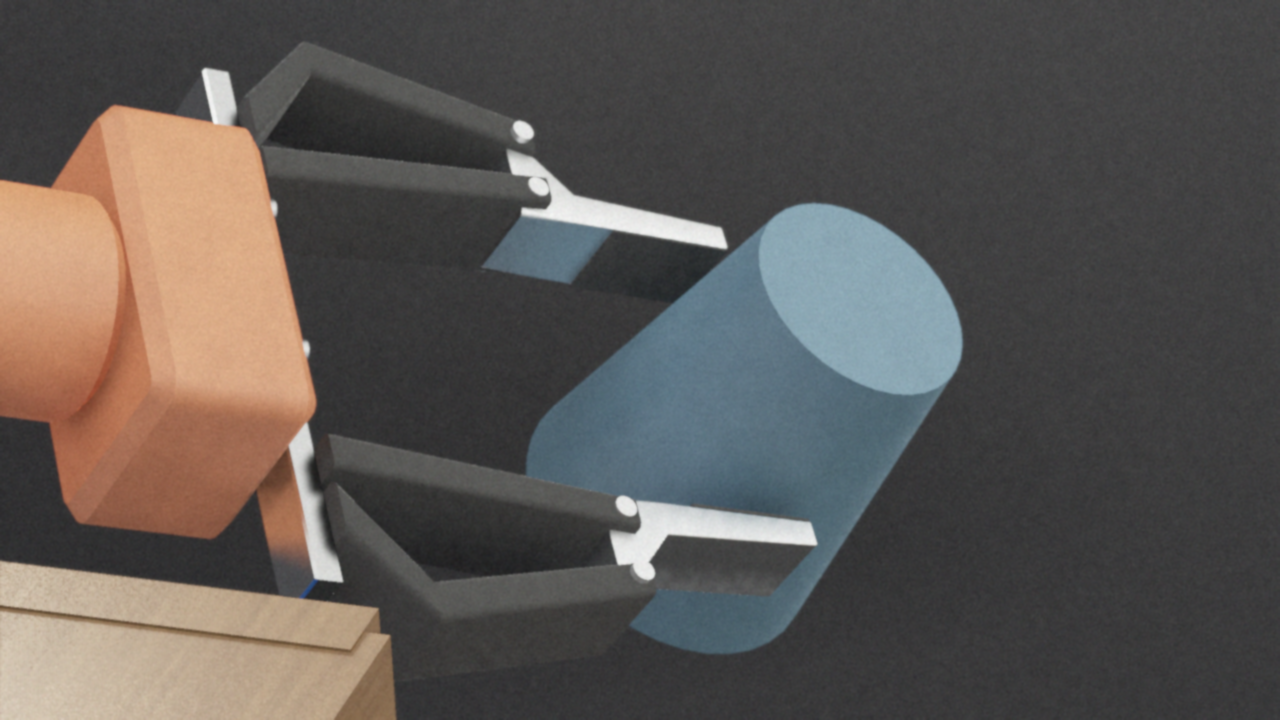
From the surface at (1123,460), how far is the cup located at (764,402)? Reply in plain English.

distance from the surface at (1123,460) to the cup located at (764,402) is roughly 36 cm

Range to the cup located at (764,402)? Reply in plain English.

The range from the camera to the cup located at (764,402) is 84 cm.

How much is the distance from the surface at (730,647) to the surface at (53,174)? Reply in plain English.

The vector from the surface at (730,647) to the surface at (53,174) has a length of 24 cm.

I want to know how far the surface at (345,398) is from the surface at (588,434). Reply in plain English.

A string stretched from the surface at (345,398) to the surface at (588,434) would measure 22 cm.

